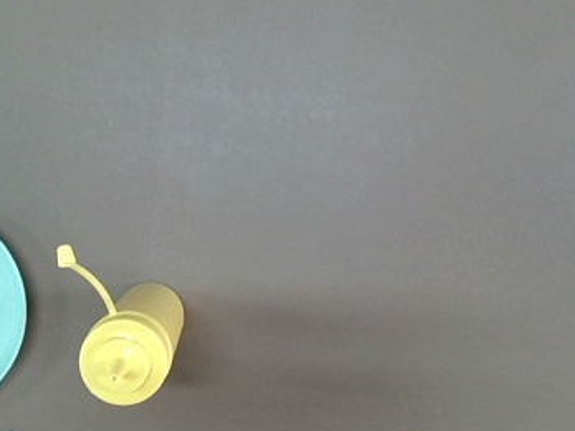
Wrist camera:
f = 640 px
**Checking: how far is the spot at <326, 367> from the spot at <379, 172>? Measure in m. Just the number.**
0.191

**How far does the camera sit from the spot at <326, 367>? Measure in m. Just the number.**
0.609

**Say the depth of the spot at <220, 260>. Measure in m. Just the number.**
0.599

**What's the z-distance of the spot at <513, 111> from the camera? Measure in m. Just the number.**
0.610

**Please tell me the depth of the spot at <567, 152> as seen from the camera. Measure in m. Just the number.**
0.615

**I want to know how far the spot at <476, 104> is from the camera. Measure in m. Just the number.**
0.608

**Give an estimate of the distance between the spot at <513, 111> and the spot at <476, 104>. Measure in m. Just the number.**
0.035

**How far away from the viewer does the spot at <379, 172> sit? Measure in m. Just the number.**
0.604

